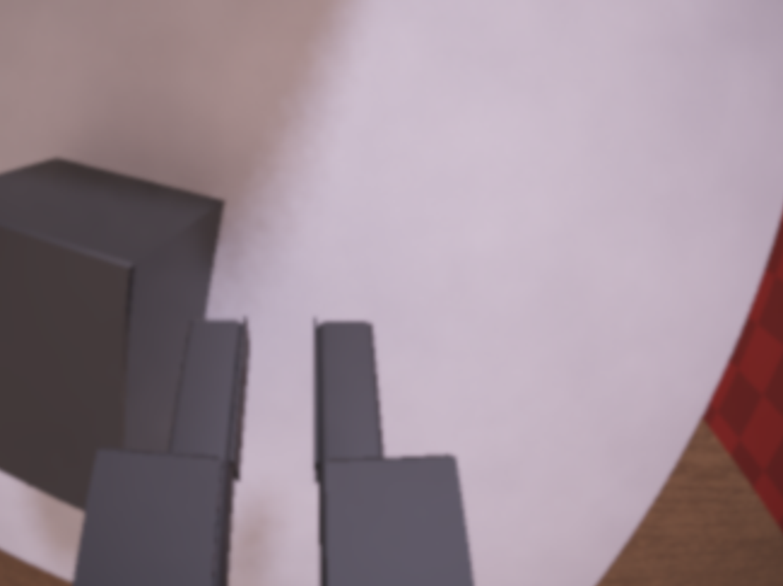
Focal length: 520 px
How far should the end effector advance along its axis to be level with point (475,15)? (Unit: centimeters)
6.5 cm
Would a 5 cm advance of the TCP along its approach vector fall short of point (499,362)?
no
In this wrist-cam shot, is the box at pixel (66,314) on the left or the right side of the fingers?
left
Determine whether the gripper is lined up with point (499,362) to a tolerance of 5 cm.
no
